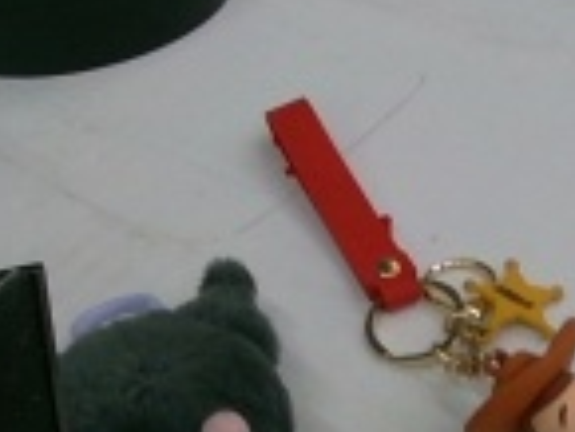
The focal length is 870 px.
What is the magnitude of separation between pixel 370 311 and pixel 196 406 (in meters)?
0.090

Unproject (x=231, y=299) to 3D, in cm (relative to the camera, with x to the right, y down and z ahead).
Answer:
(-1.4, 2.2, 23.1)

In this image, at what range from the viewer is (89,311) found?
27.0cm

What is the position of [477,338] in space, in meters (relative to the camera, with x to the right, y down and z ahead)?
(0.054, 0.035, 0.237)

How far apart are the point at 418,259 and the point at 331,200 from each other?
3.6 cm

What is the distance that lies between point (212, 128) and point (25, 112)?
85 millimetres

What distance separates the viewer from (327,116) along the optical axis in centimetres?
34.1

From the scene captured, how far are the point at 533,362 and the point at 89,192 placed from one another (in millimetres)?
188

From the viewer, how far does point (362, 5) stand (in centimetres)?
41.0

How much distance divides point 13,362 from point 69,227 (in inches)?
8.98

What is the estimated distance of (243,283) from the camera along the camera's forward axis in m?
0.241

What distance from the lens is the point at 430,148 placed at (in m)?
0.316

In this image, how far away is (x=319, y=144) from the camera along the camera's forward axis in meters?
0.305

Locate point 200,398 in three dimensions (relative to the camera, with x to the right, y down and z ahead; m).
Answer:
(-0.017, 0.037, 0.177)

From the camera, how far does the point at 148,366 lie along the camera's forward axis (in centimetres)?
18.1

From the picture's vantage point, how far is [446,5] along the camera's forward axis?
400 millimetres

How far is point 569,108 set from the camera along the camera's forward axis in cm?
32.3

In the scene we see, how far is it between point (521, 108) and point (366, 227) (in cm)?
9.5
